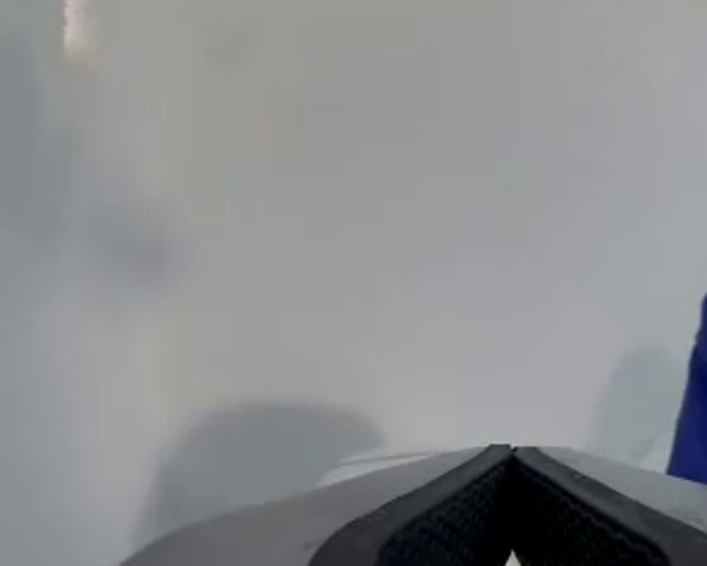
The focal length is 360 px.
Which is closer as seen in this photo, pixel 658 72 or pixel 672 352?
pixel 658 72

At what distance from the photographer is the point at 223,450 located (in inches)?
35.75

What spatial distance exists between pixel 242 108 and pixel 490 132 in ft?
1.907

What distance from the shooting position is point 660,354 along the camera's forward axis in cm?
95.2

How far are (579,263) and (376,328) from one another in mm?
600

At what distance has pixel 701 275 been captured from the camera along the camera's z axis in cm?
91.1

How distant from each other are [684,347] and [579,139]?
0.925 m

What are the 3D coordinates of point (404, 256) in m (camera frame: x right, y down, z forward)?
(0.118, -0.062, 0.856)

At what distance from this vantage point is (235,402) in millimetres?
890

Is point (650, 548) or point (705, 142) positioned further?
point (705, 142)

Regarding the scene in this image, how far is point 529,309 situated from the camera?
892 mm

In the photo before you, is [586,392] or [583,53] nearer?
[583,53]

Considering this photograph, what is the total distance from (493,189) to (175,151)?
73.7 cm

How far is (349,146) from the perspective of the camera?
80.9cm

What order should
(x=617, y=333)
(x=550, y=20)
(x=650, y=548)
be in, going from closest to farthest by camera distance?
(x=650, y=548) → (x=550, y=20) → (x=617, y=333)

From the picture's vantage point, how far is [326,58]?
773 millimetres

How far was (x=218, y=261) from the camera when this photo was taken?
0.840 meters

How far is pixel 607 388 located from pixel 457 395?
1.798 feet

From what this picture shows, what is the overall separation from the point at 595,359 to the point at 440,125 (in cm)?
84.7

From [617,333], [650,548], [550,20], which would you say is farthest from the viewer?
[617,333]

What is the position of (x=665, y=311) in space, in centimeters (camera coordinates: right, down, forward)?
(105.3, 11.5, 92.6)

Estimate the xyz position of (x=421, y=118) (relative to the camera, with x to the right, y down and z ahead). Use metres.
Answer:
(0.140, -0.390, 0.804)

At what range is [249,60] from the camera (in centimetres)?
76.5
